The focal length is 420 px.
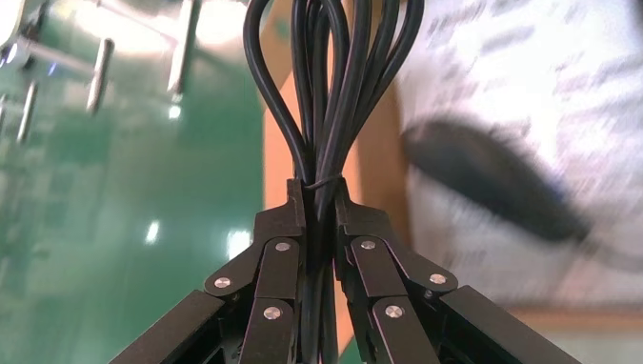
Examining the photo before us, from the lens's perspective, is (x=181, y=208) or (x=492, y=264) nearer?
(x=492, y=264)

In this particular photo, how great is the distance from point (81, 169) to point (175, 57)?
3.081 ft

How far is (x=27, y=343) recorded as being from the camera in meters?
2.343

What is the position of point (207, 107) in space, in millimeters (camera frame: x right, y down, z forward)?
(-502, -327, 1784)

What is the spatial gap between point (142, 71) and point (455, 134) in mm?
2185

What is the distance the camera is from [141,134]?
6.656 feet

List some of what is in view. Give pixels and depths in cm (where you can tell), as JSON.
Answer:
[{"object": "power cord", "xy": [333, 81]}, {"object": "mouse", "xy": [487, 180], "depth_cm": 27.1}]

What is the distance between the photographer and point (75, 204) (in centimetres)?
228.3

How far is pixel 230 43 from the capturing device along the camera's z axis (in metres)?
1.774

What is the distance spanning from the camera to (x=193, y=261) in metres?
1.668

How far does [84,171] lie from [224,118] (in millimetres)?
1145

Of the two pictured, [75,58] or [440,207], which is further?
[75,58]

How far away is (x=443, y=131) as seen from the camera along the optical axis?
292 mm

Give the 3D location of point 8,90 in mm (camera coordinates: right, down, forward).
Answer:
(-2593, -764, 3229)

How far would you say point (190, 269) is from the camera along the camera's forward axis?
5.496 feet

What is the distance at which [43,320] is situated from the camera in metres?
2.281

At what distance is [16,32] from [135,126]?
0.783 metres

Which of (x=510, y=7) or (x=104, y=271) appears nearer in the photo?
(x=510, y=7)
